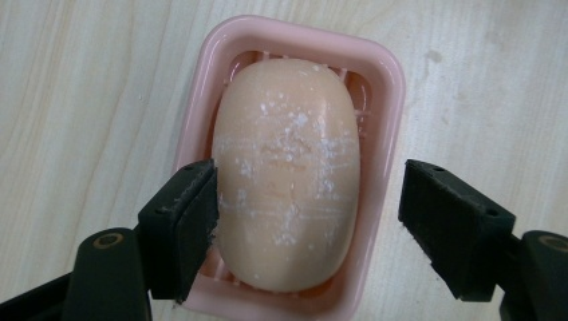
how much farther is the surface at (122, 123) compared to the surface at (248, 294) 27 mm
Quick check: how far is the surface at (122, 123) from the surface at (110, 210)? 45 mm
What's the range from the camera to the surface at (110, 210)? 147 mm
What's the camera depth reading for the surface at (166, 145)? 147 mm
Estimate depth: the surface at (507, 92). 148 mm
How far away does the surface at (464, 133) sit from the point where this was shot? 148 mm
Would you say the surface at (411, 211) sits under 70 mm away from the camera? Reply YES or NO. NO
